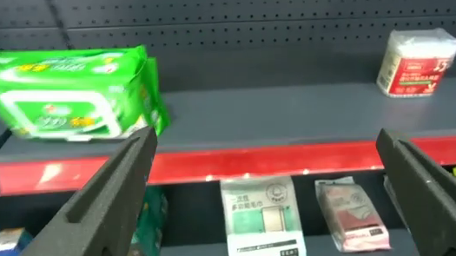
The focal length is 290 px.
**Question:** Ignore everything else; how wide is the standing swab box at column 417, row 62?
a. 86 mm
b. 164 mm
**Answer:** a.

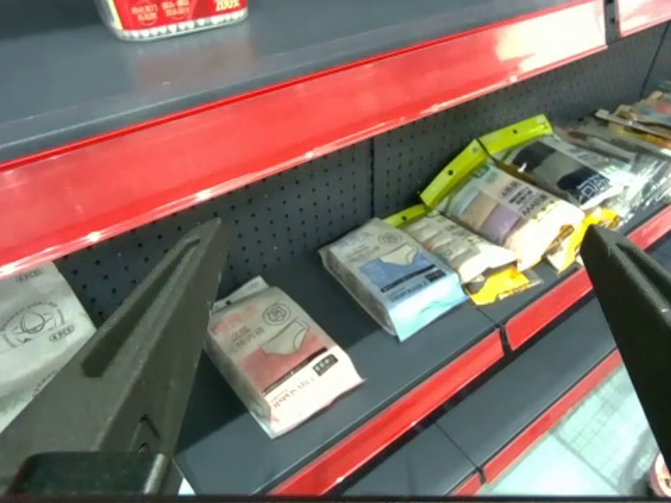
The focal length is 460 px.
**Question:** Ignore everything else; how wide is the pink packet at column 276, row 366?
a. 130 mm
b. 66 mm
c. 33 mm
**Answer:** a.

